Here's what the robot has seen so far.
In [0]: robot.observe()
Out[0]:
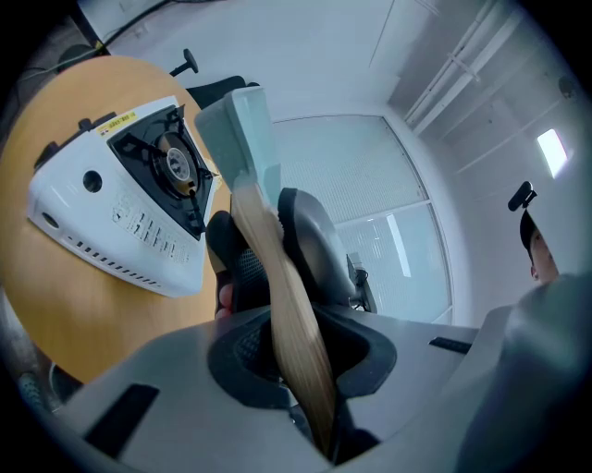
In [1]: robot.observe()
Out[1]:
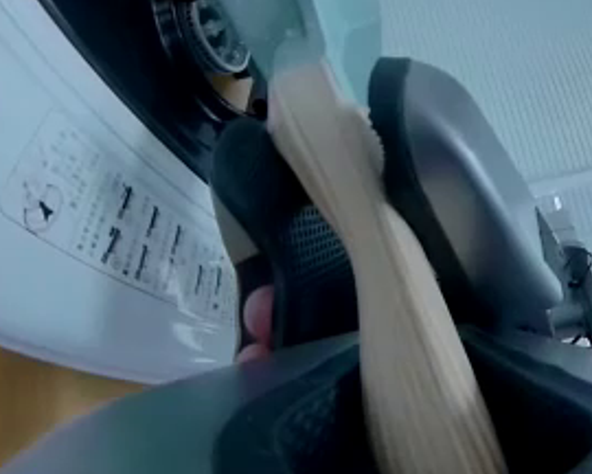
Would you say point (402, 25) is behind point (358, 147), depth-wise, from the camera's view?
Yep.
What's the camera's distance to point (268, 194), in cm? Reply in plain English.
Looks like 8.5 cm.
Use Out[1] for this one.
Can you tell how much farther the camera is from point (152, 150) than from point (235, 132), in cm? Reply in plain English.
Roughly 6.0 cm.
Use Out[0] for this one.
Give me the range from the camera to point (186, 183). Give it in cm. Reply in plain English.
21.2 cm or so.
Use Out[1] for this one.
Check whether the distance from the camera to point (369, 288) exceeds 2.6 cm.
Yep.
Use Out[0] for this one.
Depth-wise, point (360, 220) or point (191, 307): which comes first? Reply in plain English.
Should be point (191, 307).
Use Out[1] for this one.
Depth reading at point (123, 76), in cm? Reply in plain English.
13.1 cm, roughly.
